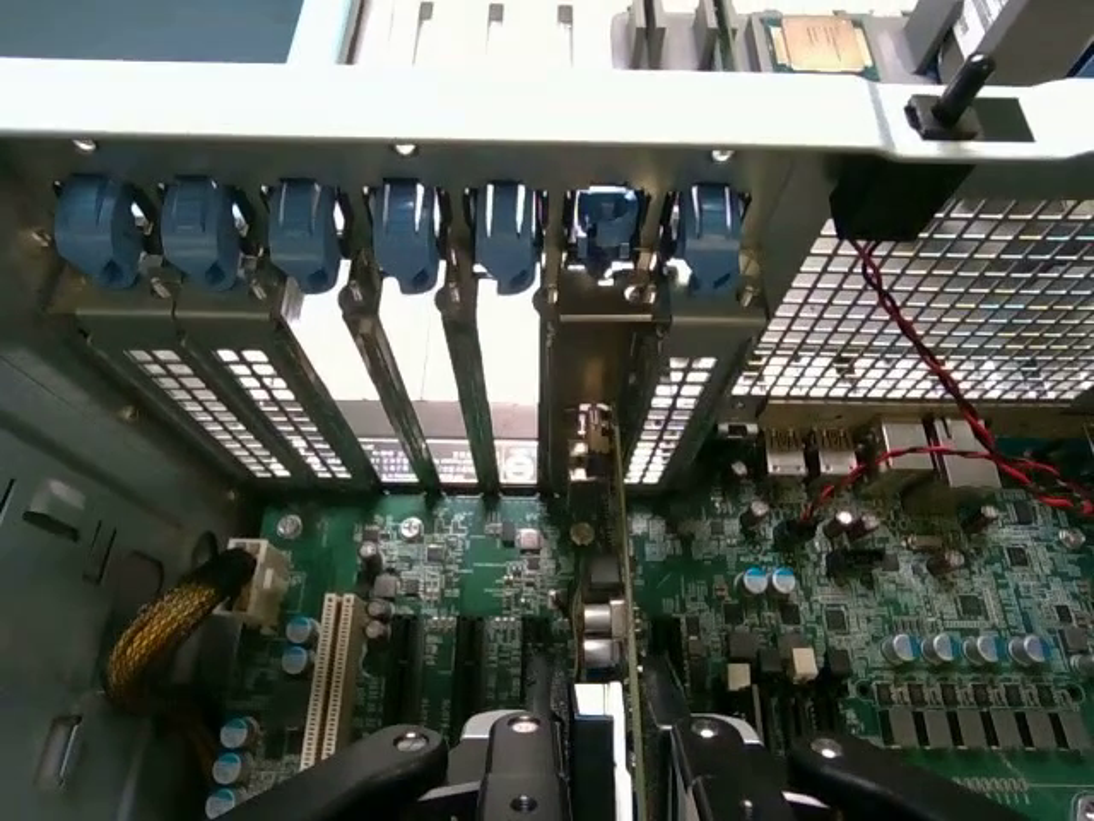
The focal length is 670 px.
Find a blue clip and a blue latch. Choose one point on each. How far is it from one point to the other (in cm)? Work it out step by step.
Blue clip: pixel (99, 240), depth ≈ 12.8 cm
Blue latch: pixel (404, 240), depth ≈ 12.9 cm
Gap across the image ≈ 5.9 cm
Depth gap = 12.9 - 12.8 = 0.1 cm
Distance = √(gap across the image² + depth gap²) = √(5.9² + 0.1²) = 5.9 cm
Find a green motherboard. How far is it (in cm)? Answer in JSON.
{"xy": [484, 573], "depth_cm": 22.4}
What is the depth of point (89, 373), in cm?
15.4
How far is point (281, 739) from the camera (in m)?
0.200
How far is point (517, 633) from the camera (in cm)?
21.6
